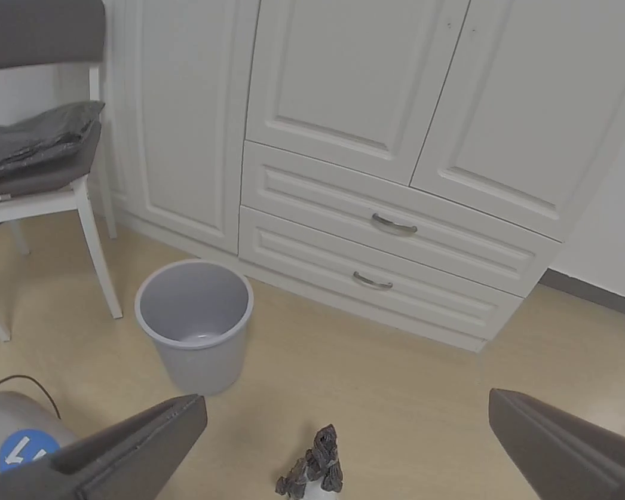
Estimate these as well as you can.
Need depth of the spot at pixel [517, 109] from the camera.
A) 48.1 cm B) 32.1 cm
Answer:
A) 48.1 cm
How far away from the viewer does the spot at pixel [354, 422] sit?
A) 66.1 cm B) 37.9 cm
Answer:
A) 66.1 cm
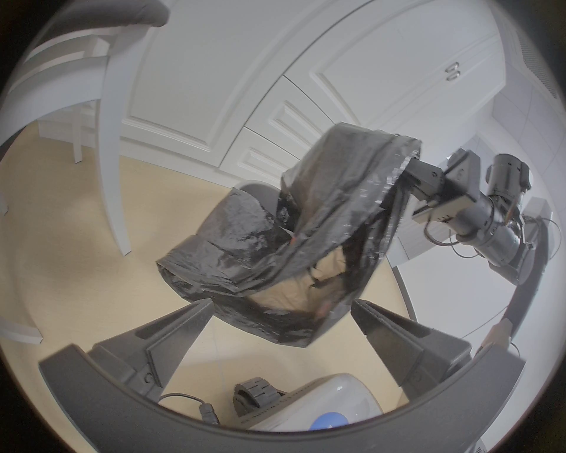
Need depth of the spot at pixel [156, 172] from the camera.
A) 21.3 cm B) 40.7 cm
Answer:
B) 40.7 cm
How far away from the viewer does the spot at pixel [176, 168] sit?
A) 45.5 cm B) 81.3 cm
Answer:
A) 45.5 cm
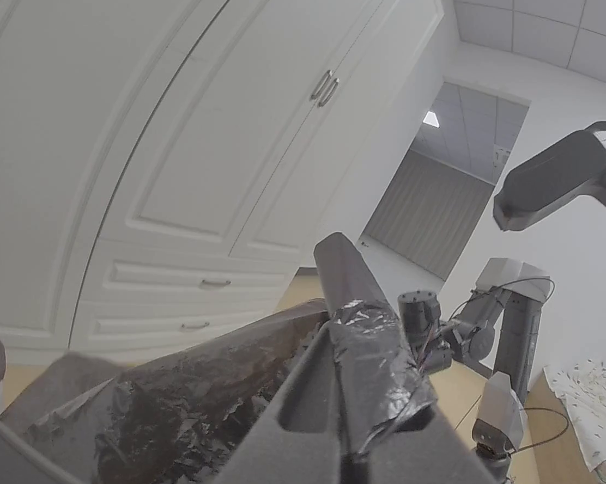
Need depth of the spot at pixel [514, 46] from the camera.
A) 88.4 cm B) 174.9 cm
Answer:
B) 174.9 cm
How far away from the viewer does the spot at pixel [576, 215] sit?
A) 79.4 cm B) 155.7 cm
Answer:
B) 155.7 cm
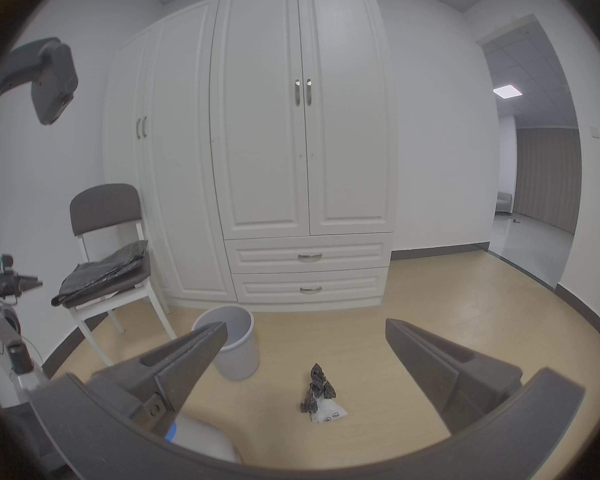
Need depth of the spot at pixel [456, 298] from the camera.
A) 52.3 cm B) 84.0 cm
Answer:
B) 84.0 cm
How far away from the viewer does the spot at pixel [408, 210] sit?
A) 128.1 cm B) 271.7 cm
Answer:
A) 128.1 cm
